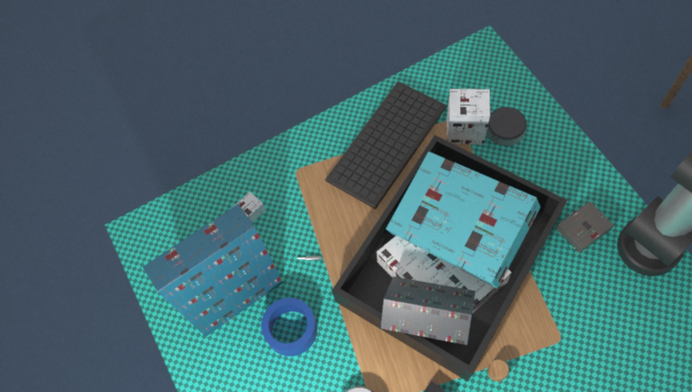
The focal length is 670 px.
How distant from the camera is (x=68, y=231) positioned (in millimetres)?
2293

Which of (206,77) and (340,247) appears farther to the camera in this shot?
(206,77)

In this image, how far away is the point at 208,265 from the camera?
1.121 meters

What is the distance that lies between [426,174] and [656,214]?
42.9 cm

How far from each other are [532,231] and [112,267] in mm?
1439

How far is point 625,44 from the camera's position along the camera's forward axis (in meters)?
2.452

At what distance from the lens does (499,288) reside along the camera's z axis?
1332mm

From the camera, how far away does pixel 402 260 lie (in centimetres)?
131.3

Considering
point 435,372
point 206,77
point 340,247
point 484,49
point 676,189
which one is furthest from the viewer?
point 206,77

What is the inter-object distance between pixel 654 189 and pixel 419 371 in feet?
4.298

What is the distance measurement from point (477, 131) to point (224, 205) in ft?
1.879

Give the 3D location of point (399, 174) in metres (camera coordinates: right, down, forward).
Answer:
(0.116, -0.047, 1.463)

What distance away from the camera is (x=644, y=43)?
96.34 inches

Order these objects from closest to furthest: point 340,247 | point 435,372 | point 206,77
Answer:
1. point 435,372
2. point 340,247
3. point 206,77

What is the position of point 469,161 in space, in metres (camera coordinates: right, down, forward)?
(0.258, -0.072, 1.404)

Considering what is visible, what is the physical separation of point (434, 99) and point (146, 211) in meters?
0.692

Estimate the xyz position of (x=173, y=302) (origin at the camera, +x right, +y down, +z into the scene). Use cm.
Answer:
(-29.4, 18.1, 114.3)

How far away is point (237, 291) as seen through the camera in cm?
127.2

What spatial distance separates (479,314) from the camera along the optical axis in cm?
131.9

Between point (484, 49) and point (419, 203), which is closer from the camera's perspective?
point (419, 203)

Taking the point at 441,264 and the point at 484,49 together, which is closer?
the point at 441,264

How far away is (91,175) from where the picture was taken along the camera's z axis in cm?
238.2

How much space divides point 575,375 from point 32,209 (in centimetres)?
189.2
